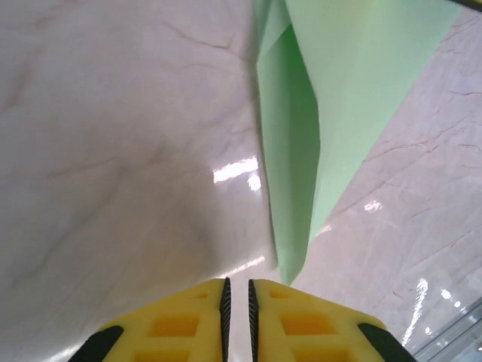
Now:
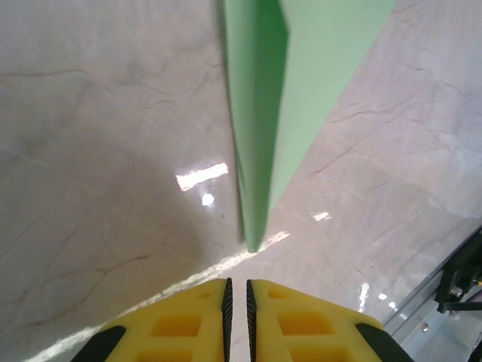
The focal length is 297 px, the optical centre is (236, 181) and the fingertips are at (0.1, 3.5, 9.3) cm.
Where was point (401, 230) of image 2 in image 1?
[448, 252]
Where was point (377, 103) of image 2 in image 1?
[415, 136]
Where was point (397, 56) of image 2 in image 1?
[439, 86]
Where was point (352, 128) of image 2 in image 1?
[385, 164]
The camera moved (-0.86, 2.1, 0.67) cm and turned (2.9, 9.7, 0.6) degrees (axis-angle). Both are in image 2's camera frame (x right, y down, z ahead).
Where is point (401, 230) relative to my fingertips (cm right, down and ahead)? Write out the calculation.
Match in image 1: (448, 252)
Lens distortion: small
With the camera's turn undone = (448, 252) rotated by (-2.9, -9.7, -0.6) degrees = (382, 259)
Shift in y = 259 - 230 = 29 px
Pixels from centre = 259 - 181 = 78 px
Depth = (focal length * move down - pixels from centre * move ahead) / shift = (297 * 2.1 - 78 * 0.67) / 29 = (623.7 - 52.26) / 29 = 571.44 / 29 = 19.7 cm
Right of the camera: about 11.1 cm
Down from the camera: about 3.2 cm
Offset = (right, down, depth) - fingertips = (11.1, 3.2, 19.7) - (0.1, 3.5, 9.3) = (11.0, -0.3, 10.4) cm
Between the fingers? no
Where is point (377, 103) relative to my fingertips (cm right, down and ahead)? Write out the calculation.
Match in image 1: (415, 136)
Lens distortion: small
With the camera's turn undone = (415, 136) rotated by (-2.9, -9.7, -0.6) degrees = (351, 153)
Shift in y = 153 - 103 = 50 px
Pixels from centre = 153 - 181 = -28 px
Depth = (focal length * move down - pixels from centre * move ahead) / shift = (297 * 2.1 - (-28) * 0.67) / 50 = (623.7 - (-18.76)) / 50 = 642.46 / 50 = 12.8 cm
Right of the camera = (x - centre x) * depth / focal length = (377 - 236) * 12.8 / 297 = 6.1 cm
Down from the camera = (y - centre y) * depth / focal length = (103 - 181) * 12.8 / 297 = -3.4 cm
Offset = (right, down, depth) - fingertips = (6.1, -3.4, 12.8) - (0.1, 3.5, 9.3) = (6.0, -6.9, 3.5) cm
Between the fingers? no
